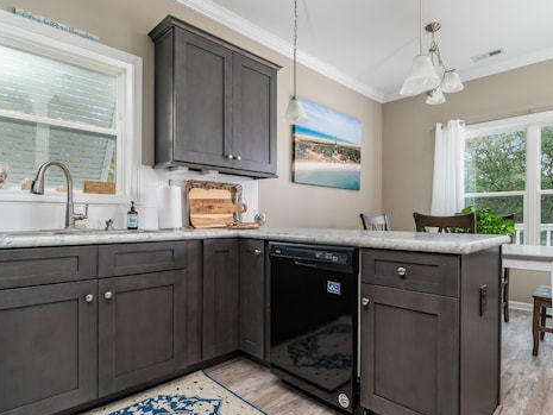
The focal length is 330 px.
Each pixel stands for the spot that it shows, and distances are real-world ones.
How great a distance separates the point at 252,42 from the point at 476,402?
3346 mm

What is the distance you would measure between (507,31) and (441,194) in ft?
6.00

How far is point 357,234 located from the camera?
1.76m

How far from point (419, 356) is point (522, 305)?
304 centimetres

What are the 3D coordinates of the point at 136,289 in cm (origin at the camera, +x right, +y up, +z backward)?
(-76, -46, -192)

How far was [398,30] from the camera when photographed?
311 centimetres

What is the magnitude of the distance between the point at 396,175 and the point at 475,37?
1.95 metres

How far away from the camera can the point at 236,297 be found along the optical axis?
2316 mm

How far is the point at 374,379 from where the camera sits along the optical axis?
57.8 inches

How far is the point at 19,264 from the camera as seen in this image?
1.61 meters

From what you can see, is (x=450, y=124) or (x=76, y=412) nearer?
(x=76, y=412)

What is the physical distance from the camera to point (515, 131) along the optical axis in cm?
359

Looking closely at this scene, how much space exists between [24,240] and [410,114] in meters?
4.37

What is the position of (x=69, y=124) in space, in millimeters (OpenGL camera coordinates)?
(-1337, 544, -2367)

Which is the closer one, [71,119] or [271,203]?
[71,119]

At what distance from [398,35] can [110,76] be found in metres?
2.62

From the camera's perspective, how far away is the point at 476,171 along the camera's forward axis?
3.92 metres

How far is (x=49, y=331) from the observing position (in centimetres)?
167

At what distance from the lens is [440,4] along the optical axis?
2661mm

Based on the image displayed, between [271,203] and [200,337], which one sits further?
[271,203]

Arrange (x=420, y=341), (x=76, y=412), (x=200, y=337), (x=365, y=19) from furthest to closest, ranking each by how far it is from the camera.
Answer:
1. (x=365, y=19)
2. (x=200, y=337)
3. (x=76, y=412)
4. (x=420, y=341)

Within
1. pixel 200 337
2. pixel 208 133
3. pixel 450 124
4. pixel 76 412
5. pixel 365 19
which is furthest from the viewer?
pixel 450 124

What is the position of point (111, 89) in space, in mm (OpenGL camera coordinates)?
(-1171, 848, -2569)
